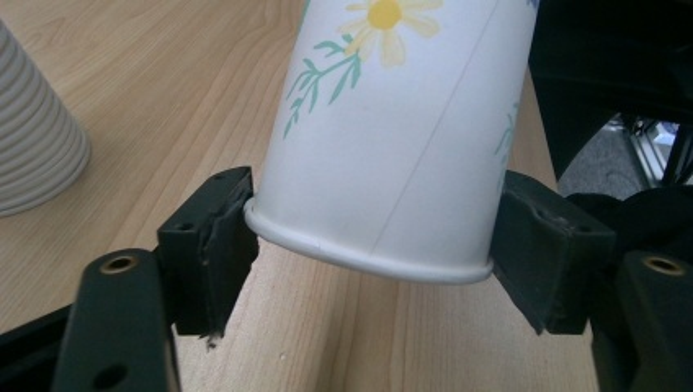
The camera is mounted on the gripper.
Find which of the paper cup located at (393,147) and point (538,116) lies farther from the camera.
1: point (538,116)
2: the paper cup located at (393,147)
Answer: 1
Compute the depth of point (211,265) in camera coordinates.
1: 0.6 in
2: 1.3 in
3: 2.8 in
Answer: 3
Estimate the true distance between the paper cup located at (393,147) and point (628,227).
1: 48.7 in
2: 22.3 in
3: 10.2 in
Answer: 3
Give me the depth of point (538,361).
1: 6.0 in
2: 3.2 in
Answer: 1
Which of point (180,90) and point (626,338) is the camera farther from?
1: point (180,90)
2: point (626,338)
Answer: 1
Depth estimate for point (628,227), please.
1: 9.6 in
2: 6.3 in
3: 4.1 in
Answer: 1
